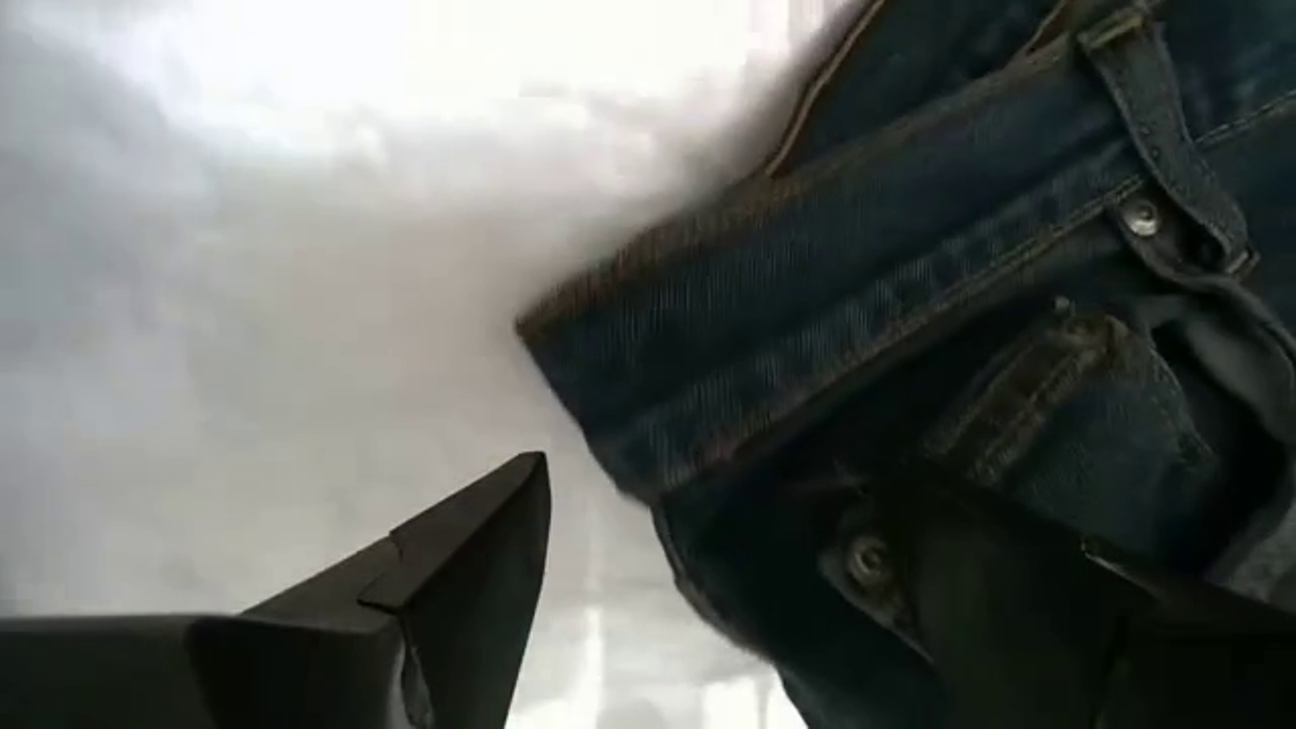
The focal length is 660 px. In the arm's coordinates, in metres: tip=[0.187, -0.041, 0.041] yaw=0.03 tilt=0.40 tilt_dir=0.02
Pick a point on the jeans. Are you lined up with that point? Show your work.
Jeans: pixel (983, 292)
Going straight down, the gripper lands at: (683, 455)
Offset right in the picture ≈ 0.059 m
Offset up in the picture ≈ 0.026 m
Picture right, in the arm's axes = (cos(yaw), sin(yaw)) = (cos(0.03), sin(0.03)) = (1.000, 0.030)
Picture up, in the arm's axes = (-sin(yaw), cos(yaw)) = (-0.030, 1.000)
Move = offset right × picture right + offset up × picture up = 0.059 × (1.000, 0.030) + 0.026 × (-0.030, 1.000) = (0.058, 0.028) m
Goal = tip + move = (0.187, -0.041) + (0.058, 0.028) = (0.245, -0.013) m
Distance to move = √(0.058² + 0.028²) = 0.064 m
Lined up (within 0.02 m)? 0.064 ≥ 0.02, so no
